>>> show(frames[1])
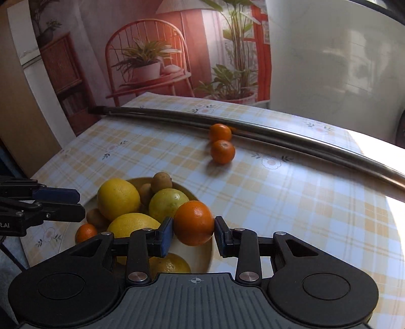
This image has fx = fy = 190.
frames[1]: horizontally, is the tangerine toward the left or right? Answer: left
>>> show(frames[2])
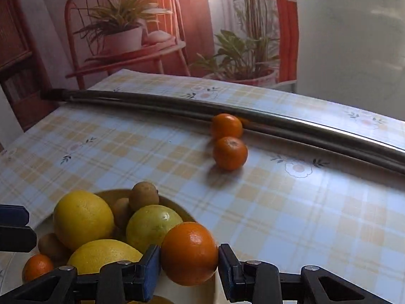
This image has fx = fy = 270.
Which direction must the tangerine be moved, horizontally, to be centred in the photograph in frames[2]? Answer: right
